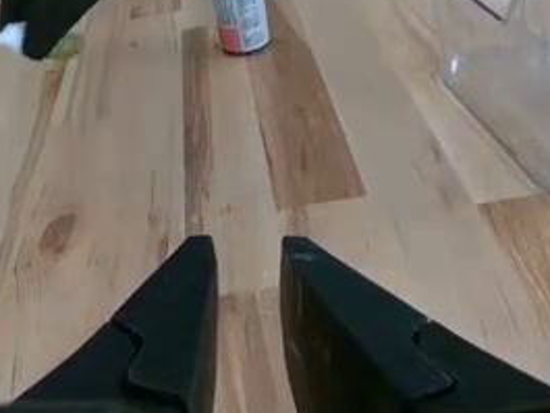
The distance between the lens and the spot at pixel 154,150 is 37.9 cm.
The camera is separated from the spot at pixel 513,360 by 25.2 cm.
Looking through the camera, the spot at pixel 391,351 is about 7.1 cm away.
